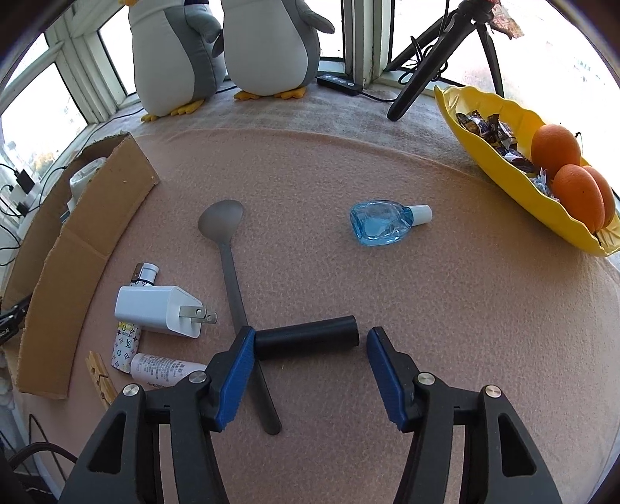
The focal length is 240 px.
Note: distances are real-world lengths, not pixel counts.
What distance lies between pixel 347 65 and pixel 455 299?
0.336 meters

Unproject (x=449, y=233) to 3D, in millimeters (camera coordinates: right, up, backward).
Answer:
(98, 25, -148)

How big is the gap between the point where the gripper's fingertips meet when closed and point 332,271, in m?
0.039

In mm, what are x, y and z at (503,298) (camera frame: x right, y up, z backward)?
(131, -19, -124)

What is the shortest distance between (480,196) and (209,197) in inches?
9.05

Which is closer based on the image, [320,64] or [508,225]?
[508,225]

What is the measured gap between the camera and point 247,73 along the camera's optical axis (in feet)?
0.728

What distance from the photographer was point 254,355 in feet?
0.375

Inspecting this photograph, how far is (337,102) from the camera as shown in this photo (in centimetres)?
23.7

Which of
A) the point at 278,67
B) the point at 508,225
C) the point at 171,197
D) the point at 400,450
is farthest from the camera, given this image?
the point at 278,67

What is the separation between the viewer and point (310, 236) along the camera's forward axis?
0.154m

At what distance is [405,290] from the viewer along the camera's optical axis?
0.439 feet

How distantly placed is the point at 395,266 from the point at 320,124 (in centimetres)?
17.0

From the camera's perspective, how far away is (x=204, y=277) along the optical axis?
0.148 m

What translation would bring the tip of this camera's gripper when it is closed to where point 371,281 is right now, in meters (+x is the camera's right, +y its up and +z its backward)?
(0.034, 0.030, -0.009)

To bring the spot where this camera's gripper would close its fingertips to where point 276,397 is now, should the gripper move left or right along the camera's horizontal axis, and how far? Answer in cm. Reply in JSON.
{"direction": "left", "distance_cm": 1.9}

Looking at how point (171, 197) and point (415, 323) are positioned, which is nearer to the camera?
point (415, 323)

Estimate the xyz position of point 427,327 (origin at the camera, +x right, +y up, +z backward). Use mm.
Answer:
(67, -33, -123)

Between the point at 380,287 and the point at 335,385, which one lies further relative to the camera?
the point at 380,287

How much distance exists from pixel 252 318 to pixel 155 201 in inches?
6.17

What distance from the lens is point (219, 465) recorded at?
96 millimetres

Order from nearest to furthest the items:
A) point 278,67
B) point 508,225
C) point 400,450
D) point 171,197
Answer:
1. point 400,450
2. point 508,225
3. point 171,197
4. point 278,67

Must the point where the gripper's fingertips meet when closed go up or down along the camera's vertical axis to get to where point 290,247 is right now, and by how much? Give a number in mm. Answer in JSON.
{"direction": "up", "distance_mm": 51}

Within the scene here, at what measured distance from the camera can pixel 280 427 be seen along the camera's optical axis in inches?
4.18

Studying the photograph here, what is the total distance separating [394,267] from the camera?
0.462 ft

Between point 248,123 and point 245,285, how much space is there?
19.9cm

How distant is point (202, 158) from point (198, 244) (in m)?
0.109
